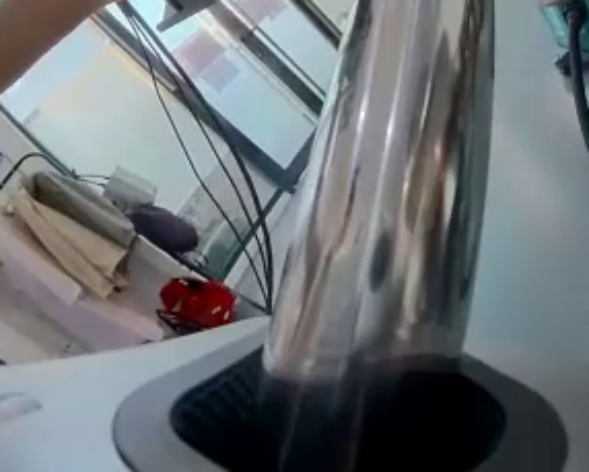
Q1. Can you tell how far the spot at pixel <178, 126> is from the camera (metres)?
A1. 2.216 m

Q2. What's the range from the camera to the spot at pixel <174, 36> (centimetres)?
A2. 211.9 cm

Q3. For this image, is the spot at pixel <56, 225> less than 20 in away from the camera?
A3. no

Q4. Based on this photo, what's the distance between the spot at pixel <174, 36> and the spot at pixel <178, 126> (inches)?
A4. 29.8 in

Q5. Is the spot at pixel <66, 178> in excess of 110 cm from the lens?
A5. yes

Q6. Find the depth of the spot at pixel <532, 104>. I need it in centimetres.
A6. 97.3 cm

